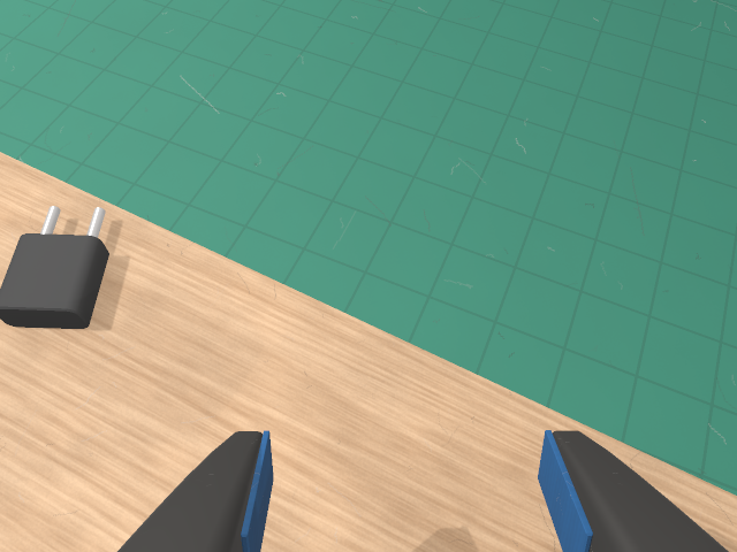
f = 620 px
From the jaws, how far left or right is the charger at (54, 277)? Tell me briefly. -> Probably 12.8 cm to the left.
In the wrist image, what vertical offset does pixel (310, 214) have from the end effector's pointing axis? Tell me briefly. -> Estimate: 0.8 cm up.
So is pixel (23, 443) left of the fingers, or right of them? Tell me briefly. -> Easy: left.
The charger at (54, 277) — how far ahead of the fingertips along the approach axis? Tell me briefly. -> Estimated 9.7 cm.
